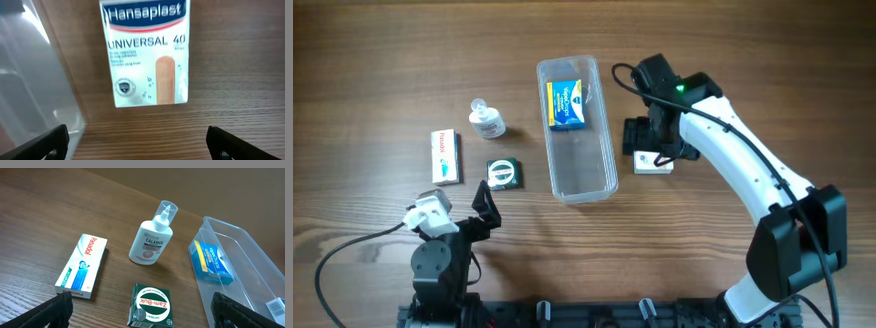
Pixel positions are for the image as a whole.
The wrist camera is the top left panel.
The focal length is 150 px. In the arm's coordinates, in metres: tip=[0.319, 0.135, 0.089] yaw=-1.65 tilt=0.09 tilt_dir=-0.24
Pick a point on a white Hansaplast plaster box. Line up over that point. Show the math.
White Hansaplast plaster box: at (147, 53)
Spot straight below the gripper: (140, 93)
Gap right in the picture: about 0.006 m
Gap up in the picture: about 0.042 m
Picture right, in the arm's axes = (cos(yaw), sin(yaw)) = (cos(-1.65), sin(-1.65)) = (-0.079, -0.997)
Picture up, in the arm's axes = (-sin(yaw), cos(yaw)) = (0.997, -0.079)
Move = gap right * picture right + gap up * picture up = 0.006 * (-0.079, -0.997) + 0.042 * (0.997, -0.079) = (0.041, -0.009) m
Target = tip + move = (0.319, 0.135) + (0.041, -0.009) = (0.360, 0.126) m
Length of the move = sqrt(0.041^2 + (-0.009)^2) = 0.042 m
Lined up already (within 0.02 m)? 0.042 >= 0.02, so no
